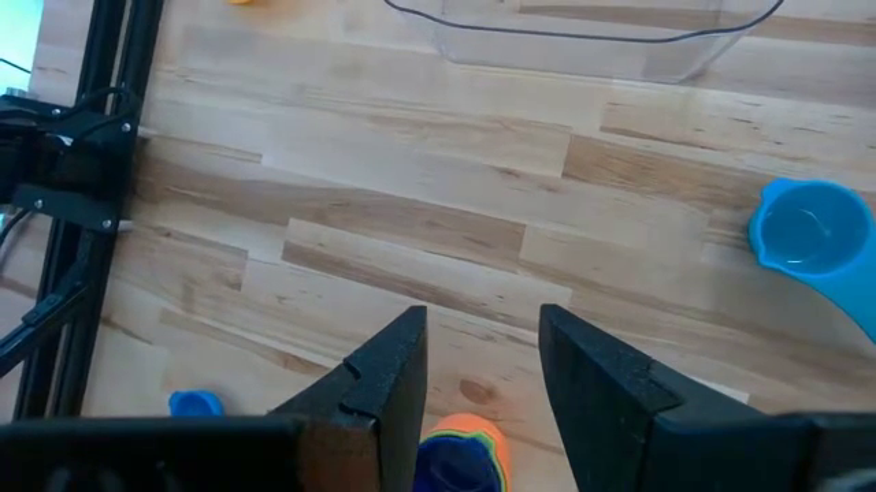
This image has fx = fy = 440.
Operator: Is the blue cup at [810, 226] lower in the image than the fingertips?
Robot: No.
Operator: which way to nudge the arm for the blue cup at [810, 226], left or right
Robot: Right.
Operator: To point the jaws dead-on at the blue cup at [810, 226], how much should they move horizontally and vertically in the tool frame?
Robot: 24.4 centimeters to the right / 3.9 centimeters down.
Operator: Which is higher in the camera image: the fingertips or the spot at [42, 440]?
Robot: The fingertips.
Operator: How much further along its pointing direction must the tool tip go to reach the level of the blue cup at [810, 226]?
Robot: 19.8 centimeters.
